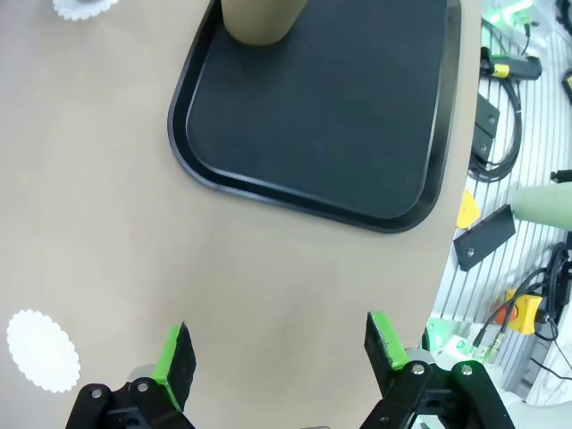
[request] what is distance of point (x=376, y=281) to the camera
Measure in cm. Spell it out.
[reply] thirty-one centimetres
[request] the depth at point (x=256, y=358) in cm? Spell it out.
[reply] twenty-nine centimetres
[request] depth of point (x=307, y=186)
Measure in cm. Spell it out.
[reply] twenty-nine centimetres
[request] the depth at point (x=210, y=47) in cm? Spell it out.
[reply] twenty-six centimetres
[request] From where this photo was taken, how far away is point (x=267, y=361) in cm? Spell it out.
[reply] thirty centimetres
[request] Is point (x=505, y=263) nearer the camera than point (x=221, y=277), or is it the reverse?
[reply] point (x=221, y=277)
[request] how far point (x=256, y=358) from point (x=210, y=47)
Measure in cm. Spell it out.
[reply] twenty-nine centimetres
